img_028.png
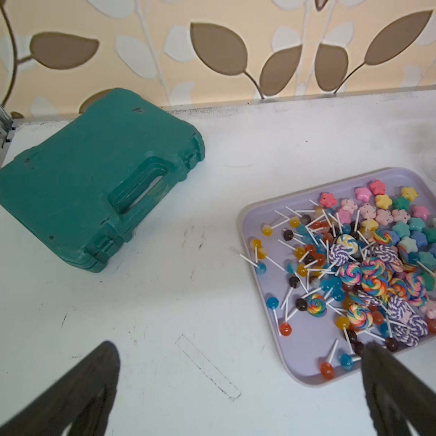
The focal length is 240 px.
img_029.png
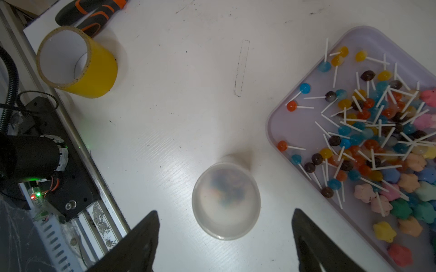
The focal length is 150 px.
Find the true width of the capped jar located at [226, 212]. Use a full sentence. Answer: Edge to edge, the capped jar located at [226, 212] spans 5.5 centimetres.
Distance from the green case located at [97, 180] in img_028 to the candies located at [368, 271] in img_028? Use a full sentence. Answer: The green case located at [97, 180] in img_028 lies at a distance from the candies located at [368, 271] in img_028 of about 36.7 centimetres.
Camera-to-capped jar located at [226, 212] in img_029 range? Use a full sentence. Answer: From the look of it, the capped jar located at [226, 212] in img_029 is 11.8 centimetres from the camera.
